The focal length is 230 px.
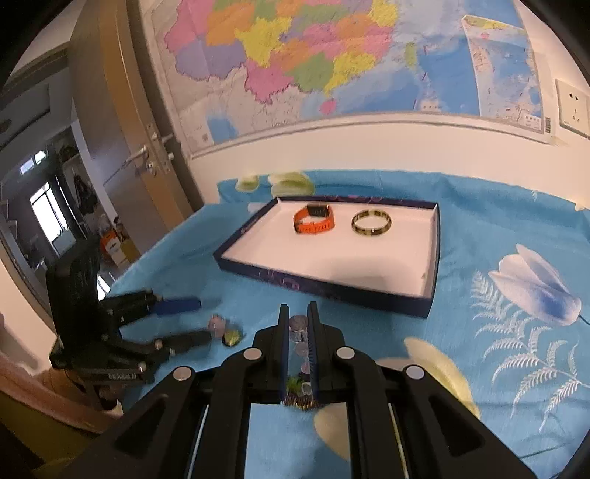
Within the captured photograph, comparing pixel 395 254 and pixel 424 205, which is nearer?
pixel 395 254

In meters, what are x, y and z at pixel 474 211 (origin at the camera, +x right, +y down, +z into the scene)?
(0.305, -0.075, 0.293)

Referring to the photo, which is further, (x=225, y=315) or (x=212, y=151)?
(x=212, y=151)

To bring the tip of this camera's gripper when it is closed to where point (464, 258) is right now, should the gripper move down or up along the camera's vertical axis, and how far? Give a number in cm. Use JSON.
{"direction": "up", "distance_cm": 3.2}

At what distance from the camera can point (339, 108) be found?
13.61 inches

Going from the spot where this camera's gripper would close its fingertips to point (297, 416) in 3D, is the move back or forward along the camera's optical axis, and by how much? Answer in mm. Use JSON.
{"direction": "forward", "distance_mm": 23}

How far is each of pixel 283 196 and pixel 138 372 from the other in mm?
378

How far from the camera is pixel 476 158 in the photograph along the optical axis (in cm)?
26.6

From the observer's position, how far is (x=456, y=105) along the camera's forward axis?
232 mm

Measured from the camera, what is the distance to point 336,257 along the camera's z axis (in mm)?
295

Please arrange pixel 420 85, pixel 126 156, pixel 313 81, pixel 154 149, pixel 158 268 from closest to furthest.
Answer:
pixel 420 85
pixel 313 81
pixel 158 268
pixel 154 149
pixel 126 156

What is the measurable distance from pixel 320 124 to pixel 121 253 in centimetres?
304.9

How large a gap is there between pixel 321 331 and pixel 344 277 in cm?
17.7

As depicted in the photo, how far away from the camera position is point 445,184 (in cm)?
31.4

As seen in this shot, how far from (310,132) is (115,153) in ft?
2.623

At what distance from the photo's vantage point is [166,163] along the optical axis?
548 millimetres

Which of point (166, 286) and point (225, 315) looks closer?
point (225, 315)

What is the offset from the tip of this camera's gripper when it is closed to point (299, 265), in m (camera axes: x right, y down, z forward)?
(0.004, -0.023, 0.173)

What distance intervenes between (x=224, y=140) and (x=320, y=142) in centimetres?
28.3

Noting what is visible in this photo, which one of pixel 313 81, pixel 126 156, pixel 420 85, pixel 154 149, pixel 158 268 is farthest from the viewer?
pixel 126 156

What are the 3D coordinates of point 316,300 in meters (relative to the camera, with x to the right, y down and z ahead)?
(0.023, 0.051, 0.249)

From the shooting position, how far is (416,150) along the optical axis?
1.066ft

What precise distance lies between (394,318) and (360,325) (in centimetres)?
3.4

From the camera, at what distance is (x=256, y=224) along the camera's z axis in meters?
0.397

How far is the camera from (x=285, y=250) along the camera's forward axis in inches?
13.20

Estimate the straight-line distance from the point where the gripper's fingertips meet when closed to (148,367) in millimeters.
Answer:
125

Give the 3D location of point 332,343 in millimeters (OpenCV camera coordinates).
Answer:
(14, 35, 83)
